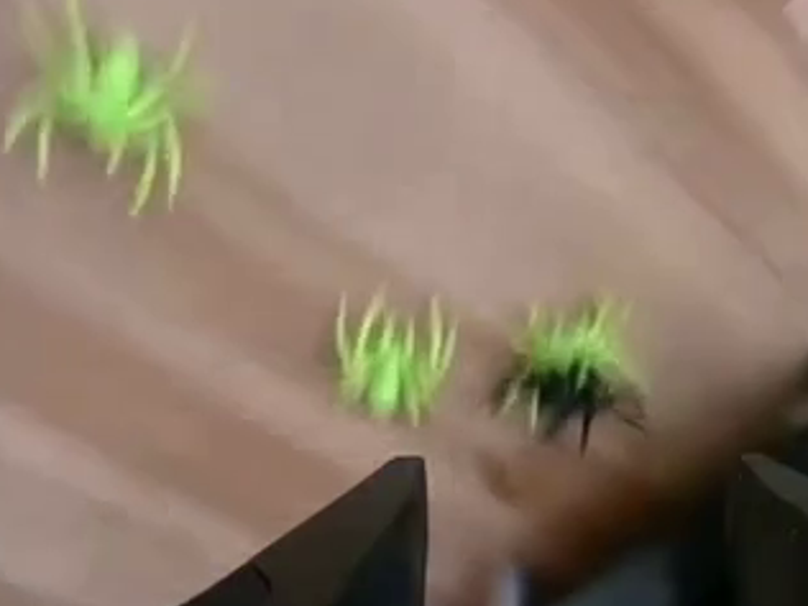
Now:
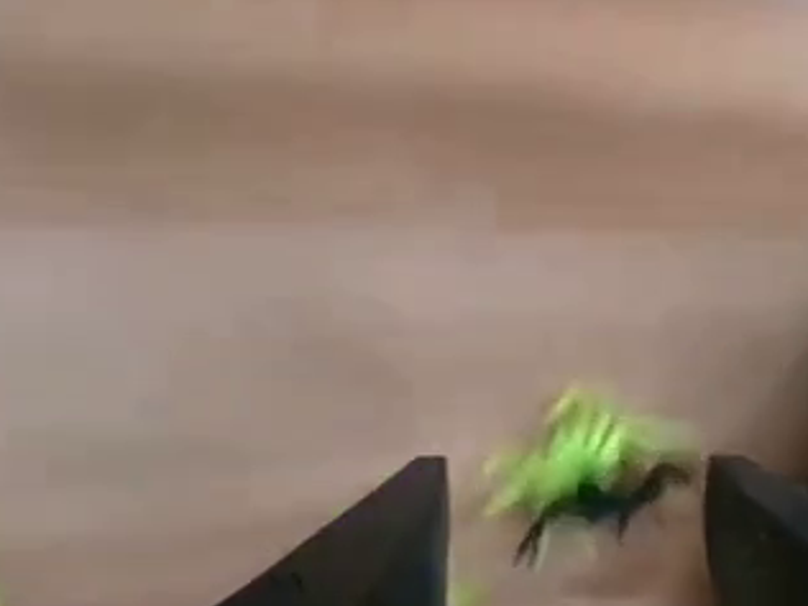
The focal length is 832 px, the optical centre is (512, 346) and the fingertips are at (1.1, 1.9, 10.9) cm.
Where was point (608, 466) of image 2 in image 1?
[589, 370]
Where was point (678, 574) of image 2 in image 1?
[556, 504]
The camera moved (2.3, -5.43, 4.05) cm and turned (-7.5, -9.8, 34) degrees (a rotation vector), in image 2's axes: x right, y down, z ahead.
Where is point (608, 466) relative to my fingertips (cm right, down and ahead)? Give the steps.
Same point in image 1: (589, 370)
Lens distortion: small
Without the rotation = (589, 370) rotated by (7.5, 9.8, -34) degrees = (697, 175)
Disparity in y = 175 − 466 = -291 px
Pixels from centre = 175 − 346 = -171 px
Depth = (focal length × move down − pixels from centre × move ahead) ÷ disparity = (832 × (-5.43) − (-171) × 4.05) ÷ (-291) = (-4517.76 − (-692.55)) ÷ (-291) = -3825.21 ÷ (-291) = 13.1 cm
Right of the camera = (x − centre x) × depth ÷ focal length = (608 − 512) × 13.1 ÷ 832 = 1.5 cm
Down from the camera = (y − centre y) × depth ÷ focal length = (466 − 346) × 13.1 ÷ 832 = 1.9 cm
From the fingertips = (right, down, depth) − fingertips = (1.5, 1.9, 13.1) − (1.1, 1.9, 10.9) = (0.4, 0.0, 2.2) cm
If I closed now, would that point be between the fingertips? no
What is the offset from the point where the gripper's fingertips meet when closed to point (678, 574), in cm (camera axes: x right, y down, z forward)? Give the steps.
Same point in image 1: (556, 504)
Lens distortion: small
Without the rotation = (556, 504) rotated by (7.5, 9.8, -34) degrees = (743, 308)
Disparity in y = 308 − 574 = -266 px
Pixels from centre = 308 − 346 = -38 px
Depth = (focal length × move down − pixels from centre × move ahead) ÷ disparity = (832 × (-5.43) − (-38) × 4.05) ÷ (-266) = (-4517.76 − (-153.9)) ÷ (-266) = -4363.86 ÷ (-266) = 16.4 cm
Right of the camera = (x − centre x) × depth ÷ focal length = (678 − 512) × 16.4 ÷ 832 = 3.3 cm
Down from the camera = (y − centre y) × depth ÷ focal length = (574 − 346) × 16.4 ÷ 832 = 4.5 cm
From the fingertips = (right, down, depth) − fingertips = (3.3, 4.5, 16.4) − (1.1, 1.9, 10.9) = (2.2, 2.6, 5.5) cm
If I closed now, would that point be between the fingertips? no
